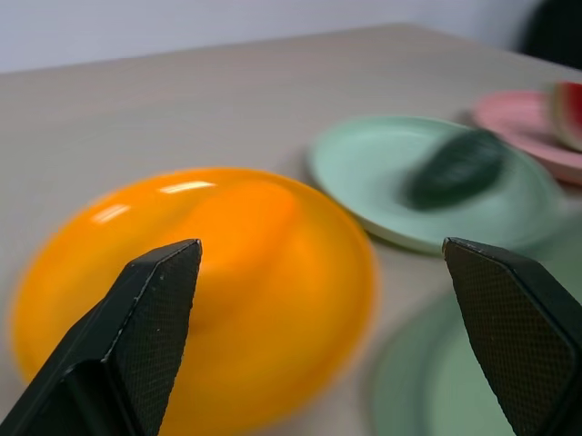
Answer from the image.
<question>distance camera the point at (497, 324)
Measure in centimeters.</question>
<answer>About 7.6 cm</answer>
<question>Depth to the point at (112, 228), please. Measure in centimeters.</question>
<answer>About 23.5 cm</answer>
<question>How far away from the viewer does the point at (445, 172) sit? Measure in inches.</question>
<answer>About 9.9 in</answer>
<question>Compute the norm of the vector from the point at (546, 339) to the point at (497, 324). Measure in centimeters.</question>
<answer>About 1.5 cm</answer>
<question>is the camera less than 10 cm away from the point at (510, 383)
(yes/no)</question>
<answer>Yes</answer>
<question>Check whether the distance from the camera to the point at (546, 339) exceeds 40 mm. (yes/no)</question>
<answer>Yes</answer>
